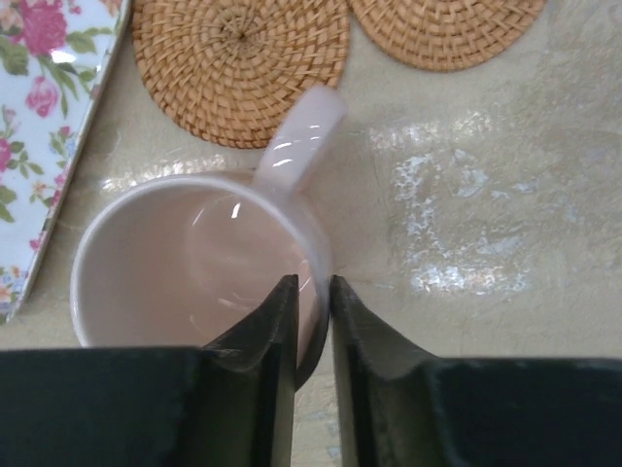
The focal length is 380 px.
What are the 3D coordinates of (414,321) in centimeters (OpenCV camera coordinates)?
(5.4, 4.6, 21.5)

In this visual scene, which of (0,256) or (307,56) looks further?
(0,256)

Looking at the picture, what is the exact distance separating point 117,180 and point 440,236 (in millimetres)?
179

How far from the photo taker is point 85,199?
8.34 inches

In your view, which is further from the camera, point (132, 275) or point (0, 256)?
point (0, 256)

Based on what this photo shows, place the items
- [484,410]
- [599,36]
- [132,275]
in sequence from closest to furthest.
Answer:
[484,410] < [132,275] < [599,36]

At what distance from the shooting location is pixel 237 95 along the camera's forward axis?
0.190 m

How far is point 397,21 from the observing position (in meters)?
0.178

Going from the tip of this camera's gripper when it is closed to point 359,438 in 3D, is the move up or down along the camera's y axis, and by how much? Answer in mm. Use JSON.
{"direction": "down", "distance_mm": 16}

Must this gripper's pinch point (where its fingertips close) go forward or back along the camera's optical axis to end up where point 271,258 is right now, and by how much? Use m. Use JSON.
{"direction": "forward", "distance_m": 0.039}

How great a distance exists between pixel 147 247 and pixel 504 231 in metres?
0.174

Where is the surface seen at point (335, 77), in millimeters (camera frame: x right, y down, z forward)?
(8, -79, 186)

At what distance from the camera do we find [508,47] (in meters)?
0.182

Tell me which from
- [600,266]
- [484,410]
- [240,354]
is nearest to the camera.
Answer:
[484,410]

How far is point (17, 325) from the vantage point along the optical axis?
23.1 cm

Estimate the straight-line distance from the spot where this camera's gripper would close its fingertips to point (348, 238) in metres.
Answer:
0.063

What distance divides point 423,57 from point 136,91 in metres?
0.146

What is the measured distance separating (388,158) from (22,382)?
0.602 feet

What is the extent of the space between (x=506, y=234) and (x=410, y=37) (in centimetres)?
11.1

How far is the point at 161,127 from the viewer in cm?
20.1

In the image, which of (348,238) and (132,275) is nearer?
(132,275)

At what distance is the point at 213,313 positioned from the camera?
0.600ft

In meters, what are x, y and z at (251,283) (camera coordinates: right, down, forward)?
(-0.033, 0.022, 0.189)

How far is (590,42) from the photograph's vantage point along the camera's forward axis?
0.179 metres

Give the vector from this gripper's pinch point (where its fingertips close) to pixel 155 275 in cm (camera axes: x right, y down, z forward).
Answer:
(-6.8, -0.2, 1.3)

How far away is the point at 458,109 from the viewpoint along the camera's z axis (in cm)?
18.9

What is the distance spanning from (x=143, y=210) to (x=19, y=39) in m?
0.137
